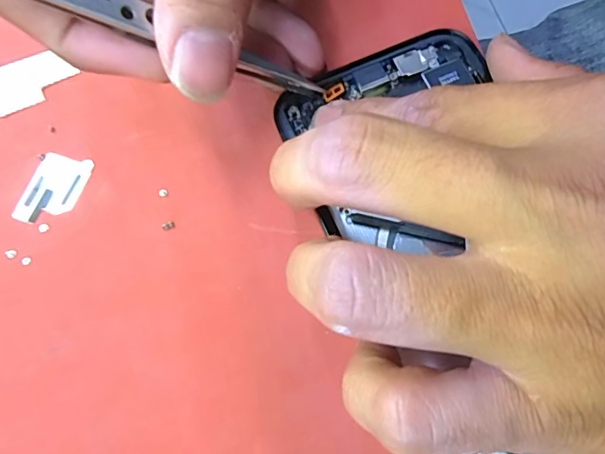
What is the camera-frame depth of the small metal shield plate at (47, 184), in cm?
15.2
